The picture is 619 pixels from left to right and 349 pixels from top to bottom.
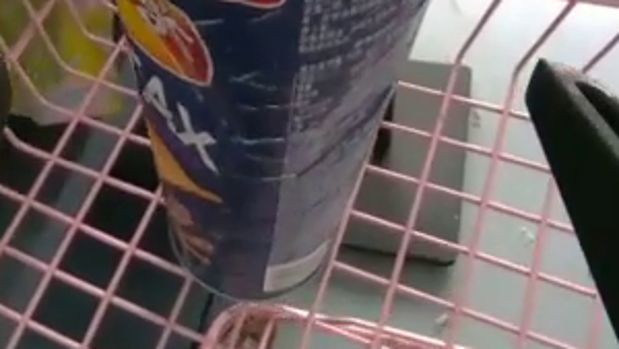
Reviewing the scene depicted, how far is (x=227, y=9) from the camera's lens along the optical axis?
95mm

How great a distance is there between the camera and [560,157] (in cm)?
11.5

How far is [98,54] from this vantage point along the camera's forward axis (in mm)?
354

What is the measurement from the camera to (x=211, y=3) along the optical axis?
0.311 ft
